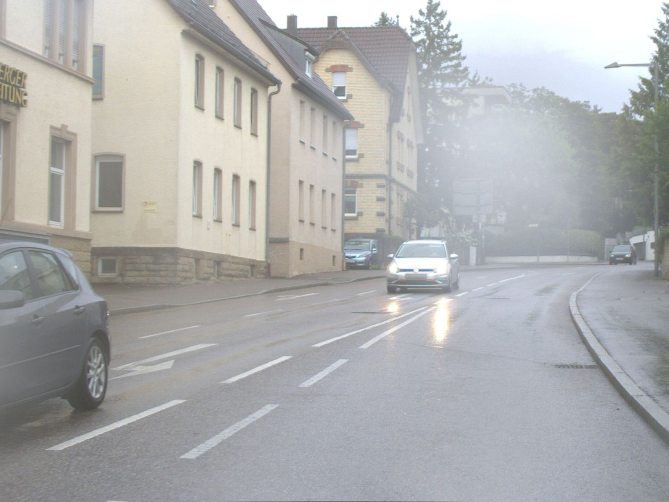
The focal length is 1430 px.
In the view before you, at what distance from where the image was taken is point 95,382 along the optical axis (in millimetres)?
11806

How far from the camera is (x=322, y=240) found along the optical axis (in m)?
55.7

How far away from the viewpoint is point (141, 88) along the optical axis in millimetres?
39555

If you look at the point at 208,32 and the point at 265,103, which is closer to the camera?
the point at 208,32

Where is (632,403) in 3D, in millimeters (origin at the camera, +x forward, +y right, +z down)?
(13030, 2707, 1382)

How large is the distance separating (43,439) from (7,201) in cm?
1865

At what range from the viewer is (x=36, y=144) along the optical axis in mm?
28978

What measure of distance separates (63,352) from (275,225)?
1474 inches

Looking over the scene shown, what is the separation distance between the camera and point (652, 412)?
478 inches

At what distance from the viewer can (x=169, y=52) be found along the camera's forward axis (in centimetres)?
3940

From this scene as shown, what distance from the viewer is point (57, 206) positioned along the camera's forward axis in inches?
1183

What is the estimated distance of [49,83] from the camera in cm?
2952

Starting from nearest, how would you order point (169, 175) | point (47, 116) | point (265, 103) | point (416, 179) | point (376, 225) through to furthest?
point (47, 116) < point (169, 175) < point (265, 103) < point (376, 225) < point (416, 179)

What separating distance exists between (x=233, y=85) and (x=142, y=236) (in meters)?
6.64

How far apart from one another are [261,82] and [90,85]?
14971mm

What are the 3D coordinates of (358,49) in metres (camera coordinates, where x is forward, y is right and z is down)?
(74.90, 1.23, -10.47)

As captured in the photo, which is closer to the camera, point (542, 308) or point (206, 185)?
point (542, 308)

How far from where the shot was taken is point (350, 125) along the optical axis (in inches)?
2401

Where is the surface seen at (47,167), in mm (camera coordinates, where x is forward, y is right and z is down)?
(29453, -5914, -1699)

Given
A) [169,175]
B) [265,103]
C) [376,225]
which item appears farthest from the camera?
[376,225]

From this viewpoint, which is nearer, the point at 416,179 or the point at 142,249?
the point at 142,249

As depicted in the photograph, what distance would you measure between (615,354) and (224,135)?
2608 centimetres

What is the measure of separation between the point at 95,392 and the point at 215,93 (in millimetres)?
30330
